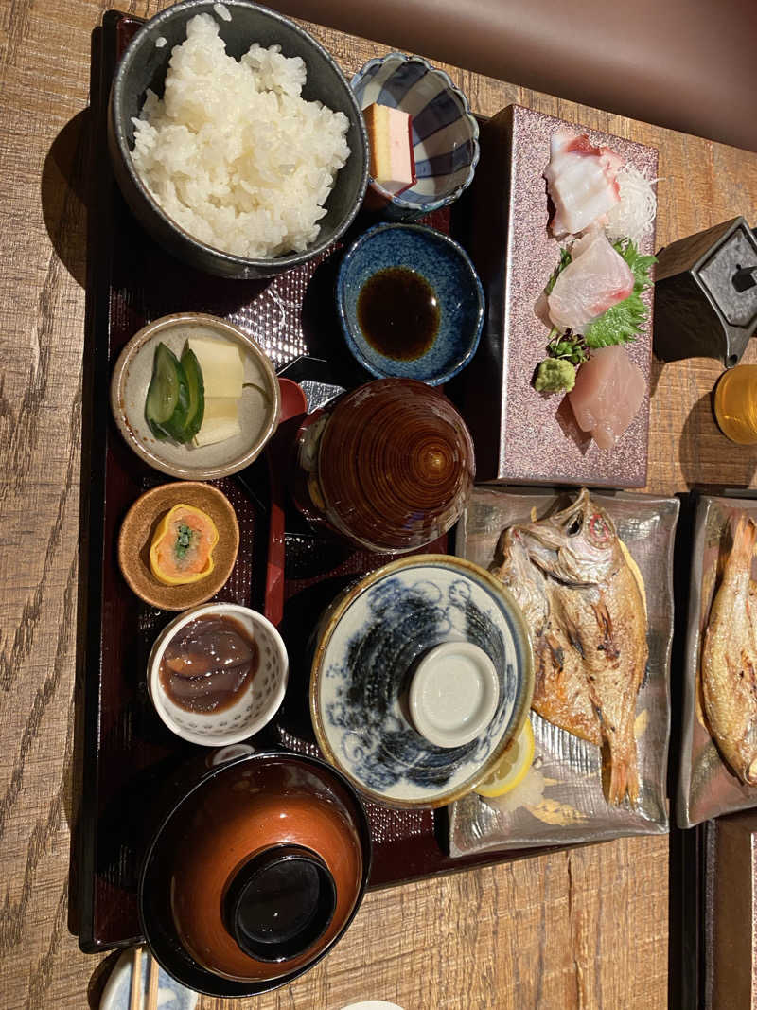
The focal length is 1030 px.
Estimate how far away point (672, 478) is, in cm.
68.8
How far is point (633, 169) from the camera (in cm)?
61.5
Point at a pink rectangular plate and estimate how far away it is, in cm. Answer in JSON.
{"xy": [514, 320], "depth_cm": 57.6}
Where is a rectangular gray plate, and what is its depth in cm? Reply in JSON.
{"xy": [558, 747], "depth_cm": 61.8}
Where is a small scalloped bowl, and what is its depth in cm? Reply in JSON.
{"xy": [429, 130], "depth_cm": 59.3}
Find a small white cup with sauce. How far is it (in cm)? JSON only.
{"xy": [222, 699], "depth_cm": 53.8}
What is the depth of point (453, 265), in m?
0.58
